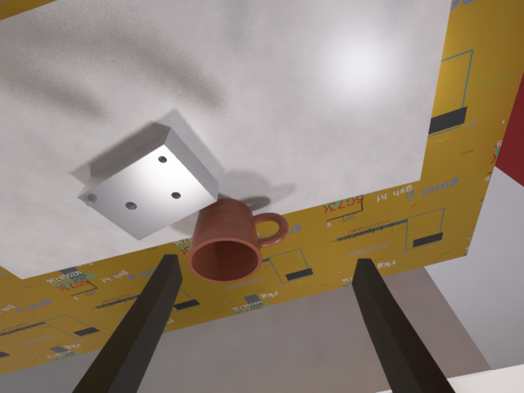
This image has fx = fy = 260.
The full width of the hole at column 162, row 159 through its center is 0.7 cm.
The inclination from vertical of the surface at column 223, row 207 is 6°.
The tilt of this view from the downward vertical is 40°.
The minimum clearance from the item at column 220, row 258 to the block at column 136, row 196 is 1.4 cm.
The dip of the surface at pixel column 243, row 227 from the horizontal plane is 86°.
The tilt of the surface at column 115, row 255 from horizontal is 2°.
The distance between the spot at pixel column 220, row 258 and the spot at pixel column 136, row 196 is 11.6 cm.
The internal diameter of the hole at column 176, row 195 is 0.8 cm.
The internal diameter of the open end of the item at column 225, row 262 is 6.5 cm.
